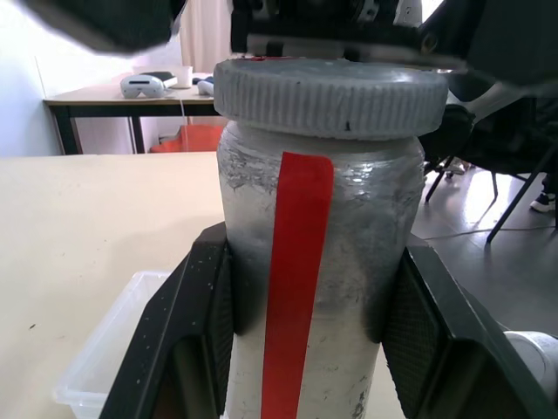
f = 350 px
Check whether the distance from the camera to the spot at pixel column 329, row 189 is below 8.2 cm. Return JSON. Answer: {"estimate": true}
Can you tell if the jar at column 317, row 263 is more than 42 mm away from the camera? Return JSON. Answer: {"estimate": true}
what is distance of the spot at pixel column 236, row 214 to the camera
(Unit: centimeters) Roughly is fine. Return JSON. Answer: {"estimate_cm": 7}
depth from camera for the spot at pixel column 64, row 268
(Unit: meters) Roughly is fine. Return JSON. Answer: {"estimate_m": 0.33}
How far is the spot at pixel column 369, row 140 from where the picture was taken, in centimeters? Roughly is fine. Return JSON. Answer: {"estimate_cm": 6}
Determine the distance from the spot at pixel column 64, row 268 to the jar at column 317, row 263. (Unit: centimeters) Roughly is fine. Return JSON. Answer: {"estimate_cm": 34}
